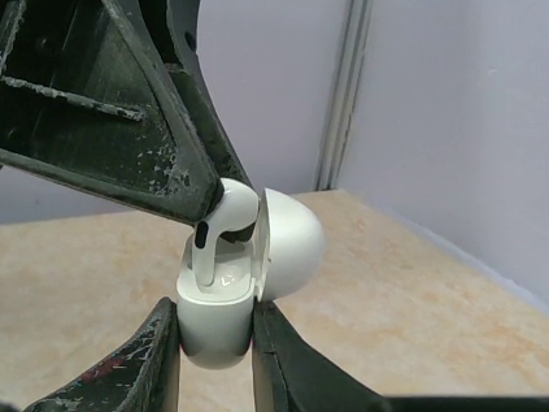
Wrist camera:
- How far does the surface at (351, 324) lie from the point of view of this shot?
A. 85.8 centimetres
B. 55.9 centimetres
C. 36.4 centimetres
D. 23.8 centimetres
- B.
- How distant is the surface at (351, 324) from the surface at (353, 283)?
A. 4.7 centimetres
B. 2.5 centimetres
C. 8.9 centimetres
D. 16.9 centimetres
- C.
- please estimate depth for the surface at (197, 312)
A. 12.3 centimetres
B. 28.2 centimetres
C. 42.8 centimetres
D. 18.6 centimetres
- A.
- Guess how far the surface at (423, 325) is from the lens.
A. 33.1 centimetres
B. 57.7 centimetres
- B.
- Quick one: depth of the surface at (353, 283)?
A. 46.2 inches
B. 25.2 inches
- B.
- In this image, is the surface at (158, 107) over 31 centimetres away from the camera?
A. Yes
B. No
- B.
